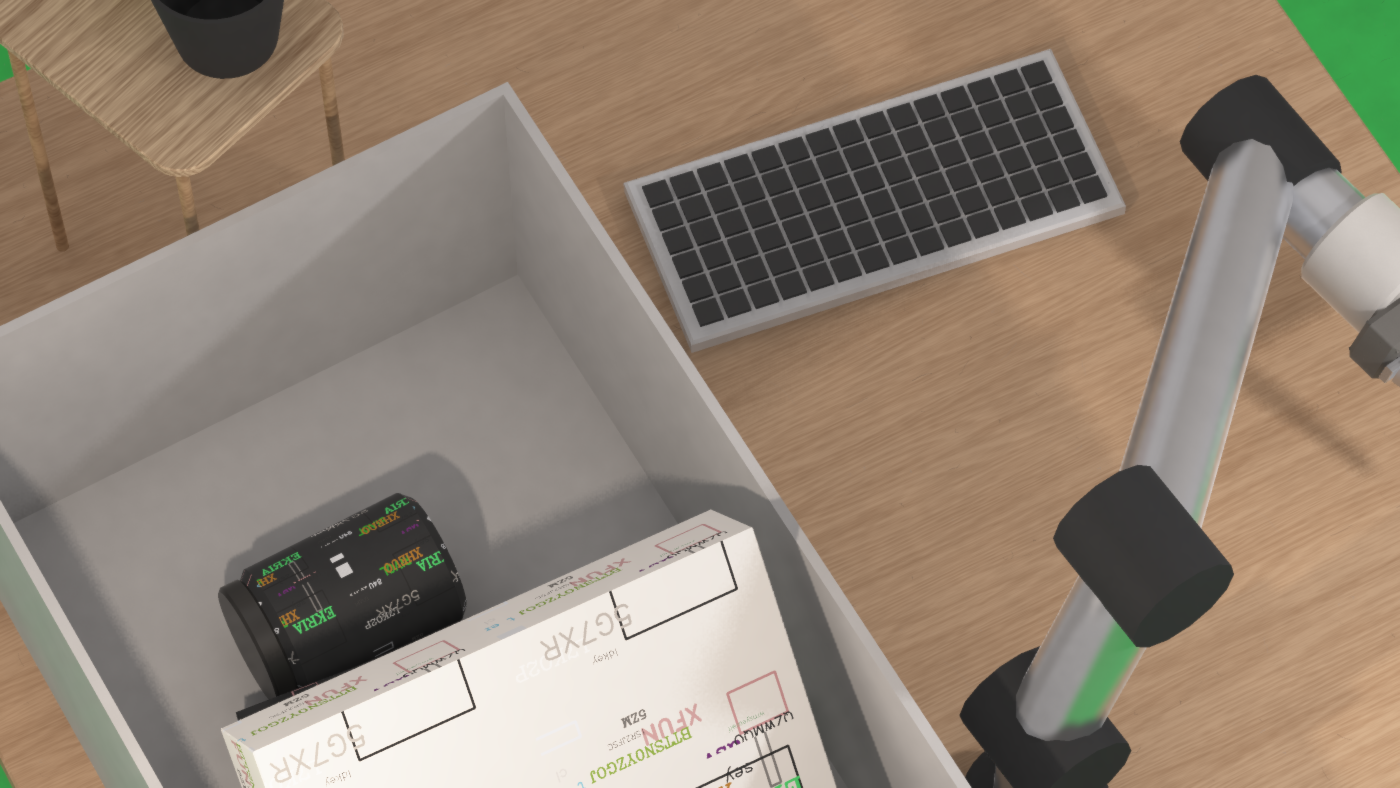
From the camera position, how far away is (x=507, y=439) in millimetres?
3006

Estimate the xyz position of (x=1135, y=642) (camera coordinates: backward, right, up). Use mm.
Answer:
(-2616, 241, -138)

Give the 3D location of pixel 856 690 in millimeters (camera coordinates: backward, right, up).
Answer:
(-2758, 91, -173)

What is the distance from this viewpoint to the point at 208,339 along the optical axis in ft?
9.60

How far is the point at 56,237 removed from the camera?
306.4 centimetres

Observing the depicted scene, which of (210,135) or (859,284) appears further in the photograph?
(859,284)

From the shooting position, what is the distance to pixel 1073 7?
10.386ft

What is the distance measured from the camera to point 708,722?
2693mm

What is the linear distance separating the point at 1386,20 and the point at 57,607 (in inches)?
67.18

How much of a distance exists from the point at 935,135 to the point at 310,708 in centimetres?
69.3

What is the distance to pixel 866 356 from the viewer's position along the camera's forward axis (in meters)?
3.04

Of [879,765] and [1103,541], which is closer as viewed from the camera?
[1103,541]

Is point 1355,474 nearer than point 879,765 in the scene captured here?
No

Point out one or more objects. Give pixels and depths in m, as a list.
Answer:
- jar [343, 596]: 2.858 m

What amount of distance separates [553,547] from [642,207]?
9.80 inches

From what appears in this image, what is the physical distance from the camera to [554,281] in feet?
9.78

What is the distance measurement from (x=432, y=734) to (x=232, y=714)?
320 millimetres

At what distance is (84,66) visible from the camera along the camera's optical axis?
282.1cm
